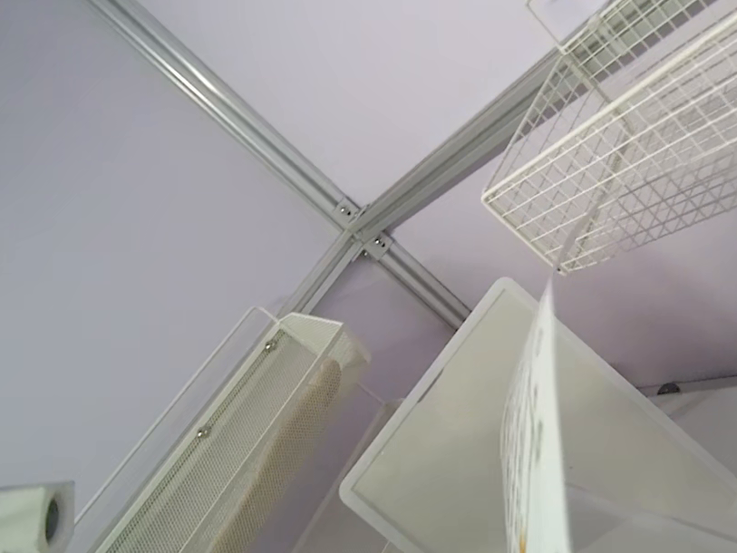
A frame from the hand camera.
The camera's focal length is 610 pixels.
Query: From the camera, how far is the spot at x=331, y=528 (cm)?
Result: 77.5 centimeters.
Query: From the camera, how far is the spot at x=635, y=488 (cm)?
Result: 51.8 centimeters.
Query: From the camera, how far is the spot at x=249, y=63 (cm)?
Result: 78.3 centimeters.
